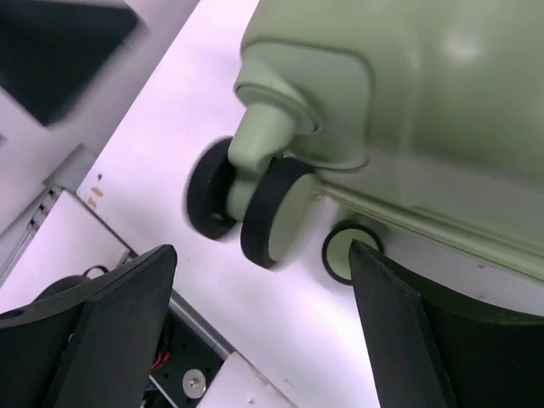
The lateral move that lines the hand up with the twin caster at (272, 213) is 0.5 centimeters to the right.
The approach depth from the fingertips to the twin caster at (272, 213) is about 0.8 centimeters.
